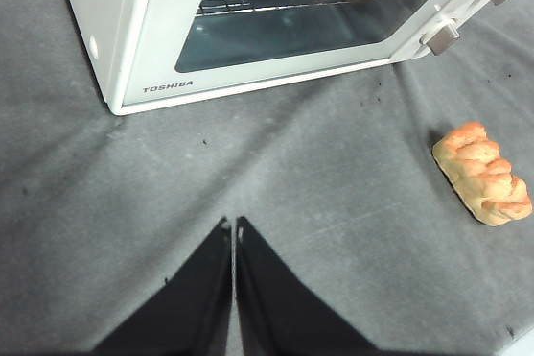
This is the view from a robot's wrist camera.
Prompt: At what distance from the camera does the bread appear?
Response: 438 mm

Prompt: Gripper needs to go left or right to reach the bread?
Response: Right

